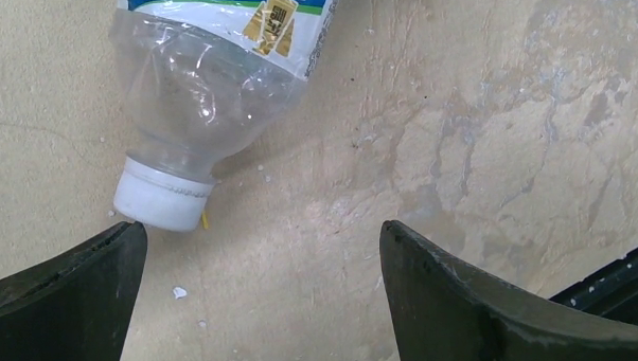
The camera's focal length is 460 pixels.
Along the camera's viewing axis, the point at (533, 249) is 0.269m out.
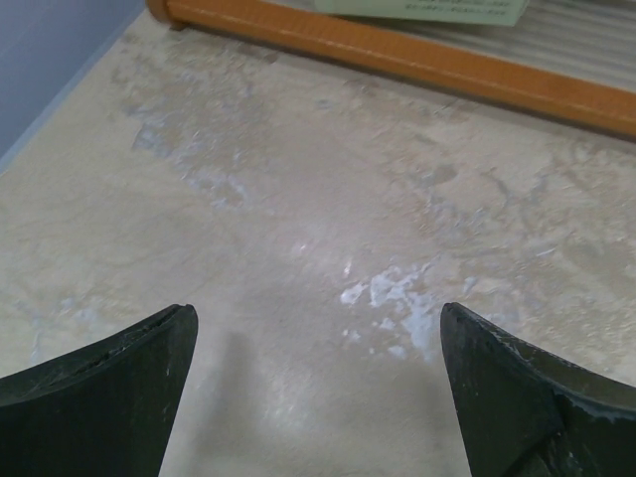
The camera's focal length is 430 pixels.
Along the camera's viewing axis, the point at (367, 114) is 0.234m out.
